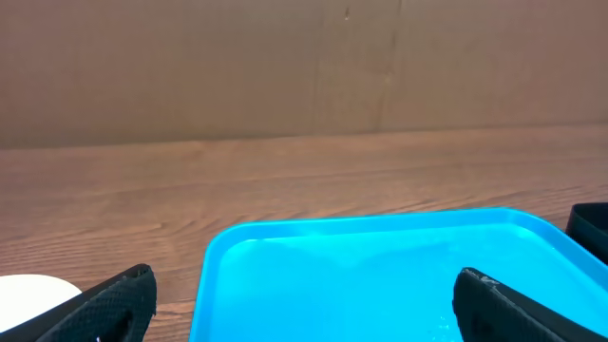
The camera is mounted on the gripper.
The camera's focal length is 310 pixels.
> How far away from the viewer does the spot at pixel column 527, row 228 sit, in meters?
~0.38 meters
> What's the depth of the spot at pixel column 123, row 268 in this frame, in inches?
~12 inches
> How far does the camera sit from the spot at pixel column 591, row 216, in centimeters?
~35 centimeters
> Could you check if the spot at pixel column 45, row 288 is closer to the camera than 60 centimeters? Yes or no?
yes
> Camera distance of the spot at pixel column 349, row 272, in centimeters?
~32 centimeters
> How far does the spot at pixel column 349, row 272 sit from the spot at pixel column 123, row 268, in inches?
~9 inches
